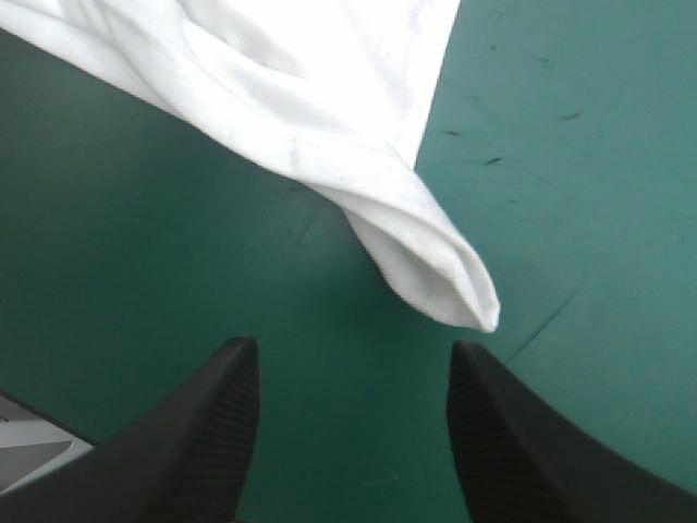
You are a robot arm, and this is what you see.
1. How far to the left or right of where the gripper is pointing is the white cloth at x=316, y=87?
Left 13 millimeters.
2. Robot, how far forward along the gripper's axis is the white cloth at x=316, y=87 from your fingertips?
104 millimeters.
